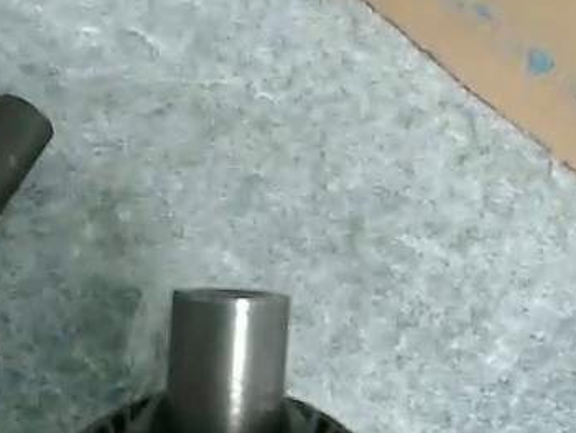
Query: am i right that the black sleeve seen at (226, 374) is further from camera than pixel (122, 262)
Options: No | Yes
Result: No
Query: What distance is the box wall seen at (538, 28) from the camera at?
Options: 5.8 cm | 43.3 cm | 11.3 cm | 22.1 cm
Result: 22.1 cm
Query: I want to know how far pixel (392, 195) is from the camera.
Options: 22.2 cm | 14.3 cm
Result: 22.2 cm
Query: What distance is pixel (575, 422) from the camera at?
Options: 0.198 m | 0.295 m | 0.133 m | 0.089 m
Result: 0.198 m
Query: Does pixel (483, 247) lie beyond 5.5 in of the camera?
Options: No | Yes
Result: Yes
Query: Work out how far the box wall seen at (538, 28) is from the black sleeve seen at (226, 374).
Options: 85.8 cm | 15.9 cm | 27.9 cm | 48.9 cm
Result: 15.9 cm
